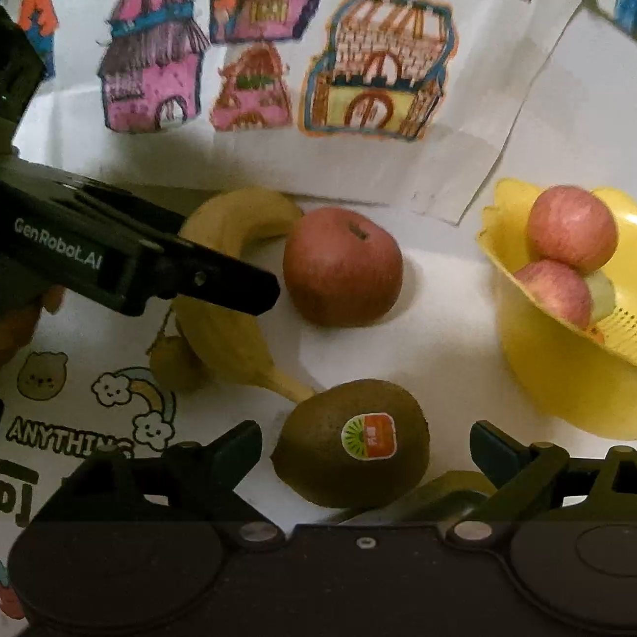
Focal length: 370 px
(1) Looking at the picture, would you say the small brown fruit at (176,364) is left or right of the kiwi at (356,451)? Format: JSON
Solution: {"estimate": "left"}
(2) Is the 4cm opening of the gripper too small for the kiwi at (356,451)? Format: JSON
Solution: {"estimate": true}
